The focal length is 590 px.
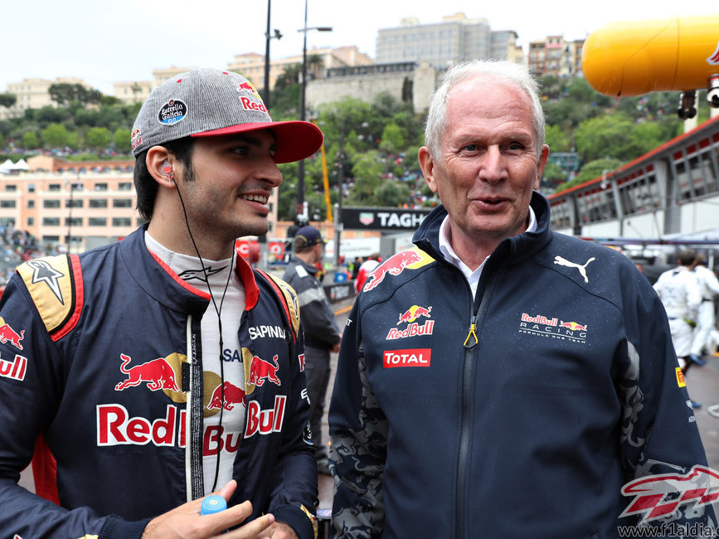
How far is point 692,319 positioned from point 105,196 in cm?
8051

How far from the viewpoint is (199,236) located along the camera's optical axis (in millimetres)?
1840

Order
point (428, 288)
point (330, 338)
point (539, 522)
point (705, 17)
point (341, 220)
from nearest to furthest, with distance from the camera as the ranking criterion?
point (539, 522) → point (428, 288) → point (705, 17) → point (330, 338) → point (341, 220)

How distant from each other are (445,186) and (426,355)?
552mm

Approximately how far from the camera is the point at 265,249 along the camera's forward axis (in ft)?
54.7

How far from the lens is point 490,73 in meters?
1.85

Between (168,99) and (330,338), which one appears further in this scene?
(330,338)

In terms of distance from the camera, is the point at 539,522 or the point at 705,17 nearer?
the point at 539,522

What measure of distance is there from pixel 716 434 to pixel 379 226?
88.5ft

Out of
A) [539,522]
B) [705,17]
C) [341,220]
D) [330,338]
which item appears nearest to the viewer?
[539,522]

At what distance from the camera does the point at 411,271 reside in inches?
78.1

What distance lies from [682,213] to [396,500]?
31.9 metres

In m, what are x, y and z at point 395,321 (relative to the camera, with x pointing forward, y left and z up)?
(1.86, -0.11, -0.16)

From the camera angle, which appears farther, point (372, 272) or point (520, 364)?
point (372, 272)

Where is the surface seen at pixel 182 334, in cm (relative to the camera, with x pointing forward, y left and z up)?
(171, 52, -19)

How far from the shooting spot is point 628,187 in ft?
127

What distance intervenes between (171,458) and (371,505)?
688 millimetres

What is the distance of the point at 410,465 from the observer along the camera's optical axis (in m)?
1.70

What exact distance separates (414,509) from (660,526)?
2.31ft

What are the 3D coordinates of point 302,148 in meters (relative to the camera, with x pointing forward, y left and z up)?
(2.11, 0.21, 0.43)

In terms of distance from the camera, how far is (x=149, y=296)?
1.71 m

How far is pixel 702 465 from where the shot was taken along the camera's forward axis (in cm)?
166

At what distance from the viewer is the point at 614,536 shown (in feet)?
5.47
